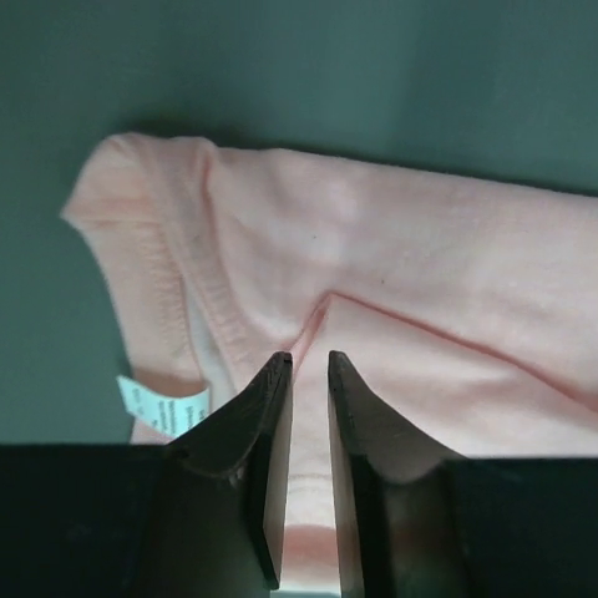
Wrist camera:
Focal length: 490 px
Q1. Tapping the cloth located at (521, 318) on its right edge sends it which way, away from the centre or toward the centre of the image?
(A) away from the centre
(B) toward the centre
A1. B

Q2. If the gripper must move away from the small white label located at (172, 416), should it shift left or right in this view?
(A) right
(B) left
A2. A

